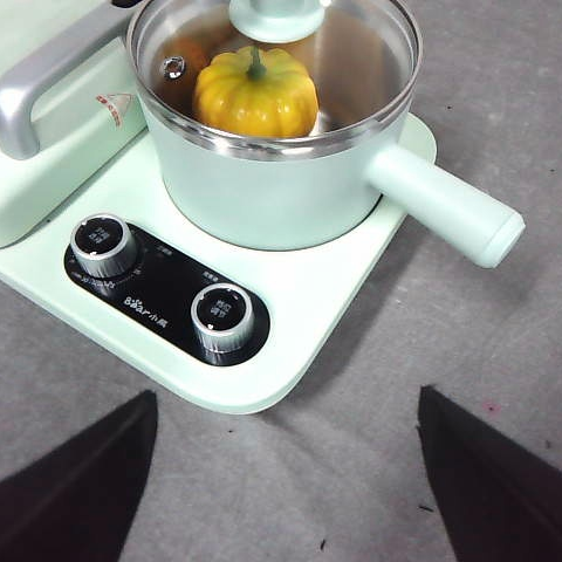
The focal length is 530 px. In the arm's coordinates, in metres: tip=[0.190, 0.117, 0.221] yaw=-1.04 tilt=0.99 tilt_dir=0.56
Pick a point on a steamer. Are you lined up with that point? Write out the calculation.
Steamer: at (266, 186)
Spot straight below the gripper: (297, 548)
Offset right in the image: about -0.015 m
Offset up in the image: about 0.150 m
Image right, in the arm's axes = (cos(yaw), sin(yaw)) = (cos(-1.04), sin(-1.04)) = (0.506, -0.862)
Image up, in the arm's axes = (-sin(yaw), cos(yaw)) = (0.862, 0.506)
Move = offset right * image right + offset up * image up = -0.015 * (0.506, -0.862) + 0.150 * (0.862, 0.506) = (0.122, 0.089) m
Goal = tip + move = (0.190, 0.117) + (0.122, 0.089) = (0.312, 0.206) m
Distance to move = sqrt(0.122^2 + 0.089^2) = 0.151 m
Lined up (within 0.02 m)? 0.151 >= 0.02, so no
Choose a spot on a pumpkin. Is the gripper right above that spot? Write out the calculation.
Pumpkin: at (255, 94)
Spot straight below the gripper: (297, 548)
Offset right in the image: about -0.024 m
Offset up in the image: about 0.232 m
Image right, in the arm's axes = (cos(yaw), sin(yaw)) = (cos(-1.04), sin(-1.04)) = (0.506, -0.862)
Image up, in the arm's axes = (-sin(yaw), cos(yaw)) = (0.862, 0.506)
Move = offset right * image right + offset up * image up = -0.024 * (0.506, -0.862) + 0.232 * (0.862, 0.506) = (0.188, 0.138) m
Goal = tip + move = (0.190, 0.117) + (0.188, 0.138) = (0.378, 0.255) m
Distance to move = sqrt(0.188^2 + 0.138^2) = 0.233 m
Lined up (within 0.02 m)? 0.233 >= 0.02, so no
